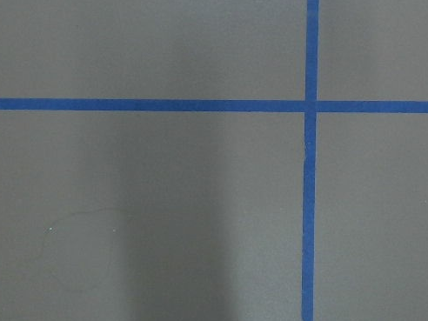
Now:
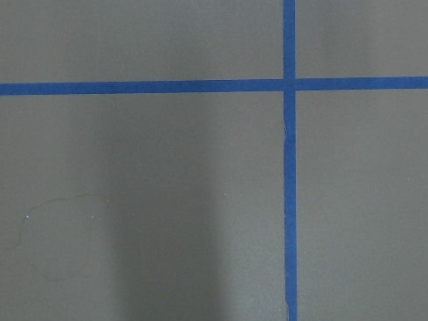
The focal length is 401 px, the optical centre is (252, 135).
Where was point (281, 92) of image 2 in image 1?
[302, 113]
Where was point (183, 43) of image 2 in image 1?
[208, 63]
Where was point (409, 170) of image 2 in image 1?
[426, 193]
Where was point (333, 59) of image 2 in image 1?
[354, 82]
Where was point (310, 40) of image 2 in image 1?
[331, 63]
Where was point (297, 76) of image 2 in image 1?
[318, 99]
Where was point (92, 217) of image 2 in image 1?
[114, 230]
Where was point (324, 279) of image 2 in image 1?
[339, 298]
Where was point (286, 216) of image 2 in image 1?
[304, 234]
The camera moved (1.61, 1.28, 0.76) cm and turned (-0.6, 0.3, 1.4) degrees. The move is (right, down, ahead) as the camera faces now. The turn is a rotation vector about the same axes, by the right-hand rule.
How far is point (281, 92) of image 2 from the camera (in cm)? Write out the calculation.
Same point in image 1: (302, 113)
Lens distortion: small
Corrected for the turn = (302, 113) rotated by (0.6, -0.3, -1.4) degrees = (299, 108)
Disparity in x = 299 - 281 = 18 px
Pixels from centre = 299 - 252 = 47 px
Depth = (focal length * move right - pixels from centre * move ahead) / disparity = (401 * 1.61 - 47 * 0.76) / 18 = (645.61 - 35.72) / 18 = 609.89 / 18 = 33.9 cm
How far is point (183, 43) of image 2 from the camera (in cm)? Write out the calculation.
Same point in image 1: (208, 63)
Lens distortion: small
Corrected for the turn = (208, 63) rotated by (0.6, -0.3, -1.4) degrees = (204, 60)
Disparity in x = 204 - 183 = 21 px
Pixels from centre = 204 - 252 = -48 px
Depth = (focal length * move right - pixels from centre * move ahead) / disparity = (401 * 1.61 - (-48) * 0.76) / 21 = (645.61 - (-36.48)) / 21 = 682.09 / 21 = 32.5 cm
